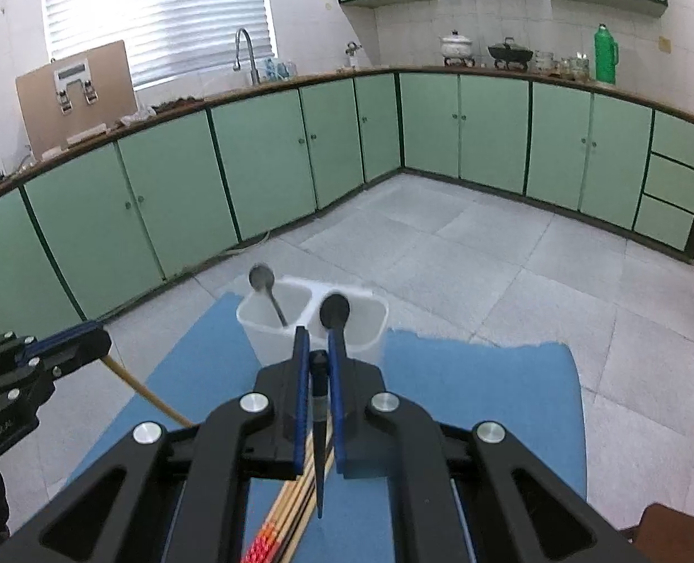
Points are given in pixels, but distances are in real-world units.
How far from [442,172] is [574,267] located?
1.167 m

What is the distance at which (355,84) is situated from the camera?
1766 mm

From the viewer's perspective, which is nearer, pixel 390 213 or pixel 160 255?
pixel 160 255

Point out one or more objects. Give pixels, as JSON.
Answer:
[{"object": "black chopstick", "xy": [319, 446]}]

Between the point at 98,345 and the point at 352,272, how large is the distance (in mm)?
1330

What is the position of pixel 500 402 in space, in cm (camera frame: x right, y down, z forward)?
(18.4, 14.6, 36.0)

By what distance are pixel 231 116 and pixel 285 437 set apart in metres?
1.560

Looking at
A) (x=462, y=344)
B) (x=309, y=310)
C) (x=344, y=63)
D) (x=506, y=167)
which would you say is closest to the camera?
(x=309, y=310)

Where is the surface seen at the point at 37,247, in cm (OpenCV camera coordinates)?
(-119.8, -10.3, 91.9)

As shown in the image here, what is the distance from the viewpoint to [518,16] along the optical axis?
5.055 feet

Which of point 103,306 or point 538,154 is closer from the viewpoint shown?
point 103,306

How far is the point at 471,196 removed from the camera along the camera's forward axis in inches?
77.97

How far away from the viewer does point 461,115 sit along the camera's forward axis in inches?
72.44

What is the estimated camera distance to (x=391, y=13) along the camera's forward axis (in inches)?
84.39

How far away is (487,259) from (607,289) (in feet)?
1.958

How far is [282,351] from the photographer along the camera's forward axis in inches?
13.60

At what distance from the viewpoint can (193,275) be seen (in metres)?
1.539

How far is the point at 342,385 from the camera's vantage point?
0.270 ft
